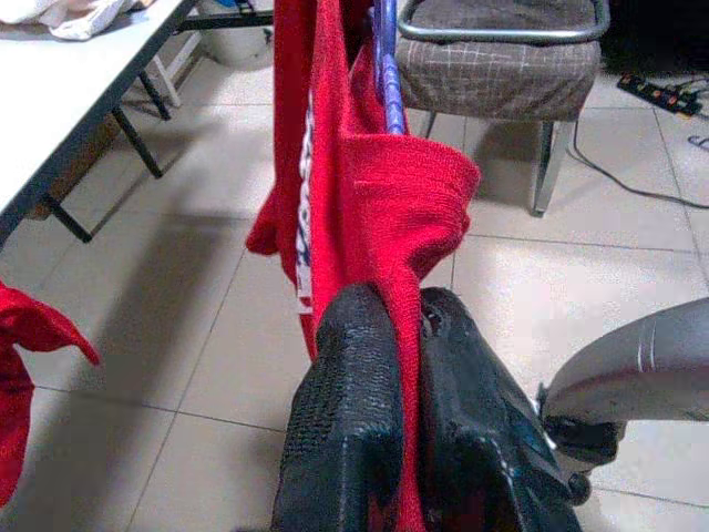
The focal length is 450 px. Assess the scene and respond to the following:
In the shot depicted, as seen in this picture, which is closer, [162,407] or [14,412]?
[14,412]

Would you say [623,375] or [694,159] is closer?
[623,375]

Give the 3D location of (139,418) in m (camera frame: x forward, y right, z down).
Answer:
(0.973, -0.481, 0.330)

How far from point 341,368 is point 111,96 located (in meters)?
0.46

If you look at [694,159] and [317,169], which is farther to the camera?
[694,159]

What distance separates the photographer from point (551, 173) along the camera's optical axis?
1078 mm

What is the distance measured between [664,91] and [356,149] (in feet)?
5.58

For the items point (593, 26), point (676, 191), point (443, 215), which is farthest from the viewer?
point (676, 191)

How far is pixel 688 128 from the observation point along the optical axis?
130.1 centimetres

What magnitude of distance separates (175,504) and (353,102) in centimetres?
96.7

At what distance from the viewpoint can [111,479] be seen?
90.6cm

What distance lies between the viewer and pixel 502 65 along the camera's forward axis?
2.968 ft

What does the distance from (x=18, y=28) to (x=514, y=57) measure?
817 millimetres

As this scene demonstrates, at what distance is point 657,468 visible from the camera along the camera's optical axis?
83.0cm

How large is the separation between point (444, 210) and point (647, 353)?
0.38m

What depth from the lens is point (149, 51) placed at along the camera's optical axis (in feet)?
1.51

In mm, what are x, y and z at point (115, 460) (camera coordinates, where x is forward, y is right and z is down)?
(927, -507, 402)

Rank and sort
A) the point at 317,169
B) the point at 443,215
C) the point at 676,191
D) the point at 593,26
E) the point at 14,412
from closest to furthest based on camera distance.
the point at 443,215 < the point at 317,169 < the point at 14,412 < the point at 593,26 < the point at 676,191

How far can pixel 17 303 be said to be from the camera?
291mm

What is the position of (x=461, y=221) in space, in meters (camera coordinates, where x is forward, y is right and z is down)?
(0.082, 0.019, -0.009)

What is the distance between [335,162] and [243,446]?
0.91 m

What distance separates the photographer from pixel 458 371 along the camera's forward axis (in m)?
0.07

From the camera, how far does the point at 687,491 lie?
805 millimetres
